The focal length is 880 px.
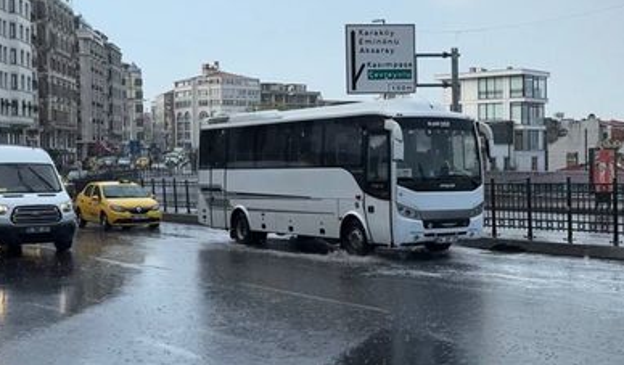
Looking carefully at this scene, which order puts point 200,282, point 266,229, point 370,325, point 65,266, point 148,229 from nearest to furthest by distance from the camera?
point 370,325
point 200,282
point 65,266
point 266,229
point 148,229

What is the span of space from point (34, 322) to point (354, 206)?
27.5 feet

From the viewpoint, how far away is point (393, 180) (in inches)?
670

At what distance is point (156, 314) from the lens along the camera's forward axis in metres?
11.0

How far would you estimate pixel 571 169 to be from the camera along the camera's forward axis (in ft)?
141

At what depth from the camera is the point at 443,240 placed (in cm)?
1751

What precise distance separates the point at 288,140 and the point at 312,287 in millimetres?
6935

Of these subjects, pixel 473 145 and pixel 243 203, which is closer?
pixel 473 145

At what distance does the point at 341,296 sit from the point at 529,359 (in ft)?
14.6

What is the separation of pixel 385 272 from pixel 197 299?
13.2 ft

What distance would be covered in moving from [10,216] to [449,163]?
893 cm

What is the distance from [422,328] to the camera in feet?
31.8

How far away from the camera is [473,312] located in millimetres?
10714

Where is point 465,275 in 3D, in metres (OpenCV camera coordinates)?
(2.54, 1.54, 14.52)

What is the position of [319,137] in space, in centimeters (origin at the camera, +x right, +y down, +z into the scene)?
(16, -96, 1886)

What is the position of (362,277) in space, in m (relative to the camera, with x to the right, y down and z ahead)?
(0.83, 1.55, 14.45)

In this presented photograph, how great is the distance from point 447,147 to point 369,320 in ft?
26.4

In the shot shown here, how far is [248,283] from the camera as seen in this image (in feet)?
45.3

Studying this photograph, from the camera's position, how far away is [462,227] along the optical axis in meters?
17.6

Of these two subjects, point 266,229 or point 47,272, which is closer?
point 47,272

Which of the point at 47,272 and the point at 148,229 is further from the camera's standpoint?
the point at 148,229

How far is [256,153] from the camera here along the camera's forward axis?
20995 mm

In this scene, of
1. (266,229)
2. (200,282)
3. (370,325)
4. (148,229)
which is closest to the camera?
(370,325)
